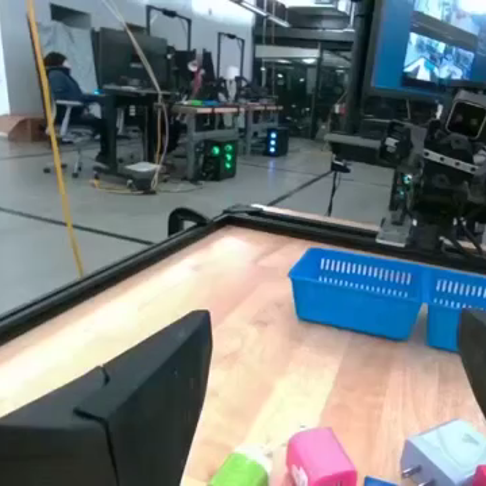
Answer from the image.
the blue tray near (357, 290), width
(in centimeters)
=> 13.9 centimeters
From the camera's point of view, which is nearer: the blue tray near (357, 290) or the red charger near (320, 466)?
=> The red charger
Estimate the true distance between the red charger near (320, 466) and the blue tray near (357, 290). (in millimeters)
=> 221 millimeters
